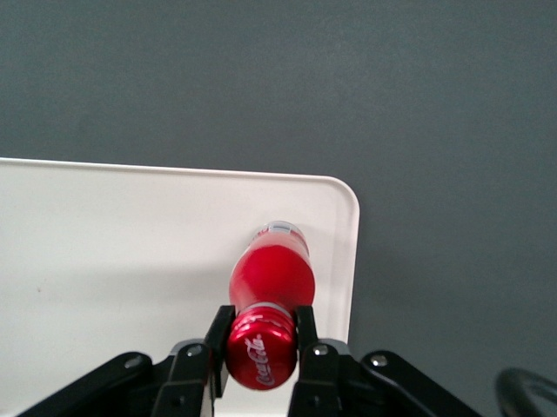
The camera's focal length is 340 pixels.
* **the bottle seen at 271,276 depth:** 6.5 in.
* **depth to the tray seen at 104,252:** 12.6 in.
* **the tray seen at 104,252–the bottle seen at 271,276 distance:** 8.9 in.
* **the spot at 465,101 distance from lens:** 12.4 in.
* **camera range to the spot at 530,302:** 13.5 in.
